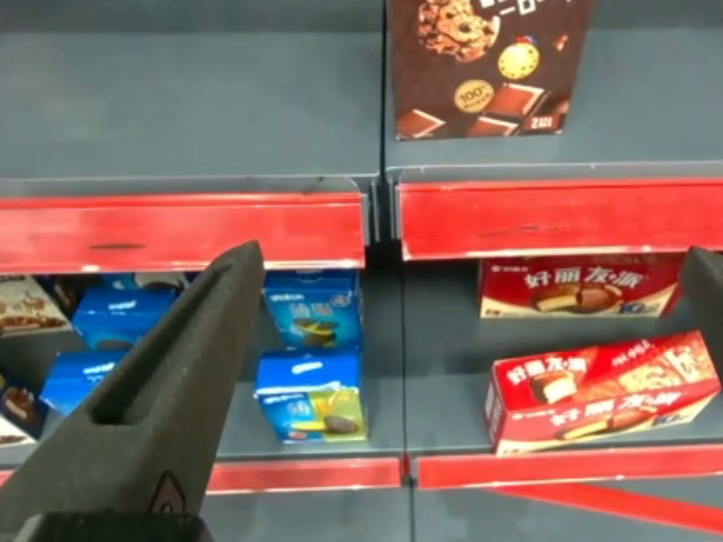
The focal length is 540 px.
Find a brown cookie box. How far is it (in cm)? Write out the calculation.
Location: (460, 20)
Edges: (392, 59), (578, 59)
Apparent size = 578 − 392 = 186 px
Actual size ≈ 9.6 cm
Depth = focal length × actual size / apparent size = 540 × 9.6 / 186 = 27.9 cm
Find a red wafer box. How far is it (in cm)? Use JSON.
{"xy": [637, 386], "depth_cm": 55.1}
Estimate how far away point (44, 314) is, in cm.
63.3
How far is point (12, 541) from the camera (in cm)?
6.1
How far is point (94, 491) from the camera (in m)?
0.07
